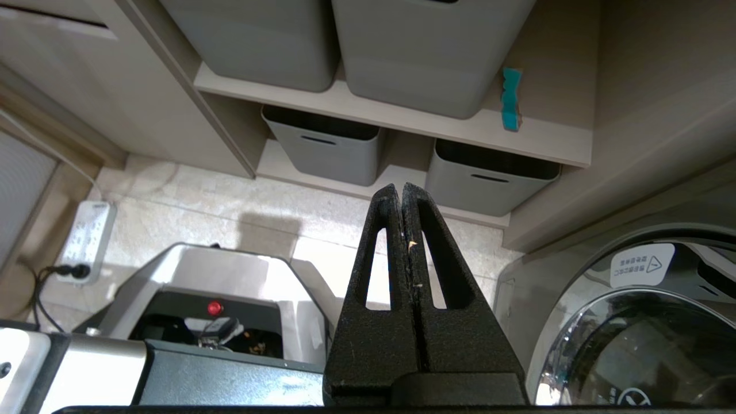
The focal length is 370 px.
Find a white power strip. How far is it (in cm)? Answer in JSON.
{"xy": [85, 246], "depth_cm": 104.0}
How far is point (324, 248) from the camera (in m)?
1.055
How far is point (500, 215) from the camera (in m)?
1.021
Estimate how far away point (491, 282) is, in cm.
102.0
